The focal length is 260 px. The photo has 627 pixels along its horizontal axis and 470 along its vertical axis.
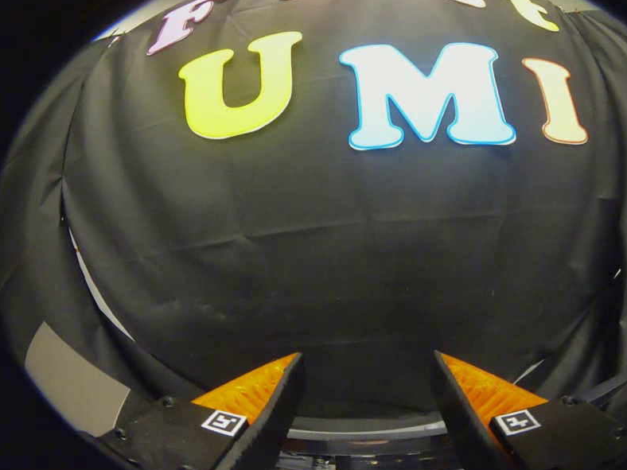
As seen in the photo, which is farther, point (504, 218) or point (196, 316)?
point (196, 316)

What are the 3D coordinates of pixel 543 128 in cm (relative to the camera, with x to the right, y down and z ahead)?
(50.6, -31.6, 38.1)

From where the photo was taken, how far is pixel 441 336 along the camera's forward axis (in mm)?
626

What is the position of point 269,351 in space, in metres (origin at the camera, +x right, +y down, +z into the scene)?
(-0.153, 0.397, 0.719)

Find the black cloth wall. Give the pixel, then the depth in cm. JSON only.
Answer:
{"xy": [367, 262], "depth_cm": 59.3}

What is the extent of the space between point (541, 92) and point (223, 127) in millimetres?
768

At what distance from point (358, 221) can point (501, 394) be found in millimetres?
513

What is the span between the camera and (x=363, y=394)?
0.75m

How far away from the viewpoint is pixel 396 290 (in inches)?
23.67

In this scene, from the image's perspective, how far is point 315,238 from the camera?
59.8 cm

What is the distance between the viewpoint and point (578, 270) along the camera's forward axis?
0.48 m

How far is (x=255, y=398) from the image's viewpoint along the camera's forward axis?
9.1 cm

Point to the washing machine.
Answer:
(367, 456)

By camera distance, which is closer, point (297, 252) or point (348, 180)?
point (348, 180)

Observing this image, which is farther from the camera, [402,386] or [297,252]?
[402,386]

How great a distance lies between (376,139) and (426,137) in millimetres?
105

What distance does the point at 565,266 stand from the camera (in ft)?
1.60

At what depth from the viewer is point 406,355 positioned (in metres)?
0.67

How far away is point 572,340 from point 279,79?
133.8 centimetres
